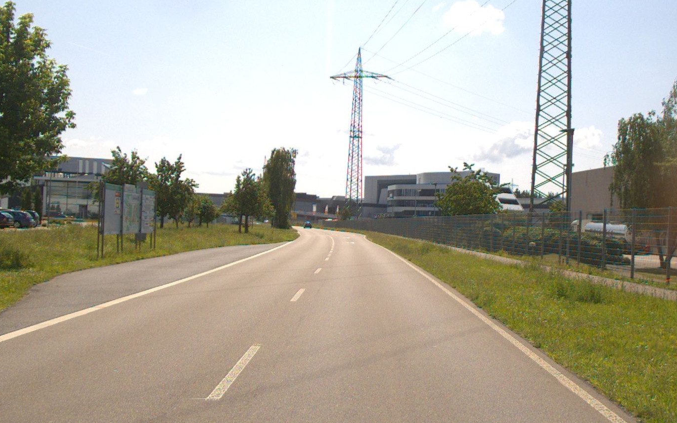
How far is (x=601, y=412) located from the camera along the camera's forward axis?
662cm

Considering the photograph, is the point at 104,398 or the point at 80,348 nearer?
the point at 104,398

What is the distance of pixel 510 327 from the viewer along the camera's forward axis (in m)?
12.0

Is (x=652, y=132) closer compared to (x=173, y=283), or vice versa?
(x=173, y=283)

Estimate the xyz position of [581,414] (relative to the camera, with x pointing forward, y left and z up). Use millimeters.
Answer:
(6391, -1968, -1571)

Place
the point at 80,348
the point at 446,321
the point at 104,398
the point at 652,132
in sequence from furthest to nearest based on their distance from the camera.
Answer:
the point at 652,132, the point at 446,321, the point at 80,348, the point at 104,398

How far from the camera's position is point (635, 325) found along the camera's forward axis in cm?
1145

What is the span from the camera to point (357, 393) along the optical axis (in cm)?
720

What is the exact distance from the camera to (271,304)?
1504cm

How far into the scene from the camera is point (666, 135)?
45.6m

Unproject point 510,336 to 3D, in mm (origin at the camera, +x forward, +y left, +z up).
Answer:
(11069, -2403, -1659)

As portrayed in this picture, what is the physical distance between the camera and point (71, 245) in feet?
106

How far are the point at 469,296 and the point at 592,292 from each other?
2.62 meters

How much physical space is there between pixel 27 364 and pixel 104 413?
2.67m

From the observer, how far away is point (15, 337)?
416 inches

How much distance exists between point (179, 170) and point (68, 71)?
4690 centimetres

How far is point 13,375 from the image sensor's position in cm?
801

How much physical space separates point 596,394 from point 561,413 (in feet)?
2.66

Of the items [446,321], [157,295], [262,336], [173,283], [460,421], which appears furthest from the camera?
[173,283]

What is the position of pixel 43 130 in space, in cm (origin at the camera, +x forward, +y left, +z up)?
(2472, 892, 232)

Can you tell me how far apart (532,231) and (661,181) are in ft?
40.8

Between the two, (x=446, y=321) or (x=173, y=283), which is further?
(x=173, y=283)

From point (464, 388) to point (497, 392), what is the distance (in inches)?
13.1
